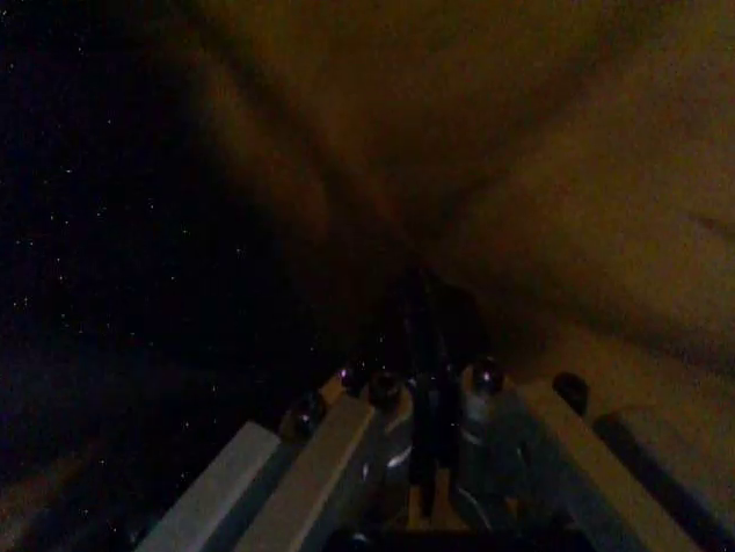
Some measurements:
[request] Work out how far the surface at <348, 426> is from the camera's viewpoint.
[reply] The surface at <348, 426> is at a depth of 0.078m.
[request] Compare the depth of the surface at <308, 486> and the surface at <431, 371>. Which is farther?
[reply] Checking the surface at <308, 486> against the surface at <431, 371>, the farther from the camera turns out to be the surface at <431, 371>.
[request] What's the depth to the surface at <543, 464>?
[reply] The surface at <543, 464> has a depth from the camera of 0.075m.
[request] Estimate the camera's range to the surface at <523, 476>.
[reply] The z-distance from the camera to the surface at <523, 476> is 0.083m.
[request] what is distance of the surface at <487, 392> to the camera
[reply] The camera is separated from the surface at <487, 392> by 0.089m.
